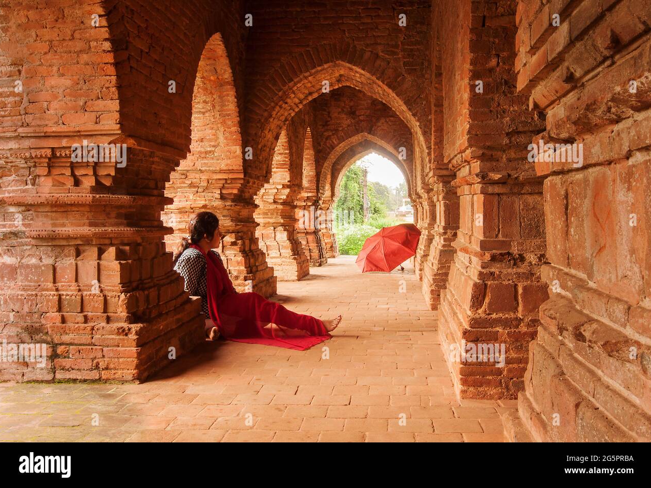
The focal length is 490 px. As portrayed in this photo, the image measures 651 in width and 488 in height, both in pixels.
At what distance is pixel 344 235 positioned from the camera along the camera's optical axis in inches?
815

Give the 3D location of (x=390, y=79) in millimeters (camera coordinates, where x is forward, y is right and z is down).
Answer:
(8108, 1060, -2698)

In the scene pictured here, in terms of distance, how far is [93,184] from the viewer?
13.3 ft

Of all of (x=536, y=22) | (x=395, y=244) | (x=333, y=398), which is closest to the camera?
(x=536, y=22)

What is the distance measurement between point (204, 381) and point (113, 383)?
69cm

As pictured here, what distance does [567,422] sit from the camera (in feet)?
5.92

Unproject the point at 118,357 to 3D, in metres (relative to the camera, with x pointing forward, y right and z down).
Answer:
(3.91, -1.64, 0.90)

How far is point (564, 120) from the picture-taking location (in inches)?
73.8

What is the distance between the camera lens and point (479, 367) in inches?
138

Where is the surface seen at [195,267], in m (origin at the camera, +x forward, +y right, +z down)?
(5.33, -1.40, 0.25)

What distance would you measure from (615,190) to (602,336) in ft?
1.55

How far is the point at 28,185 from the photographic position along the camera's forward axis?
4090mm

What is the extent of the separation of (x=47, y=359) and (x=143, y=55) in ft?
8.57

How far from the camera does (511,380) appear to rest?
11.5ft

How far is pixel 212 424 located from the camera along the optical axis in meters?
3.09

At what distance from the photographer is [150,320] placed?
419cm

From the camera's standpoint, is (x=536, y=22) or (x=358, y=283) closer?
(x=536, y=22)

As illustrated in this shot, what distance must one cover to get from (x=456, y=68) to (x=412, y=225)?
6492mm

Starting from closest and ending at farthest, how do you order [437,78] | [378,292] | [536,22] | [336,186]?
1. [536,22]
2. [437,78]
3. [378,292]
4. [336,186]

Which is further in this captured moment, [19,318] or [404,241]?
[404,241]

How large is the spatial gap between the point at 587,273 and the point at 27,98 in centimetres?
412

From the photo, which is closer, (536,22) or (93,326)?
(536,22)

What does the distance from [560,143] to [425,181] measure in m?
7.00
